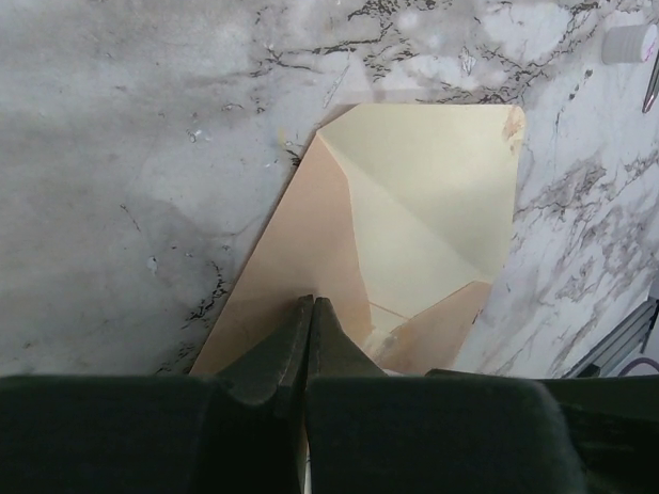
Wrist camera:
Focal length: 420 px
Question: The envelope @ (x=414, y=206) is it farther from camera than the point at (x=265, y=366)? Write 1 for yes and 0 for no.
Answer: 1

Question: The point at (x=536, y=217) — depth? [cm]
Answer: 25.8 centimeters.

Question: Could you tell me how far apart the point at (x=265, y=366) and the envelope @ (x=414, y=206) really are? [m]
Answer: 0.111 meters.

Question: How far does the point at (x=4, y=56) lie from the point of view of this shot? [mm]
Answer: 82 millimeters.

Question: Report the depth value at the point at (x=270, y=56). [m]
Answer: 0.116 meters.

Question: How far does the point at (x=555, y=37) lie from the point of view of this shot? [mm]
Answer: 209 millimeters.

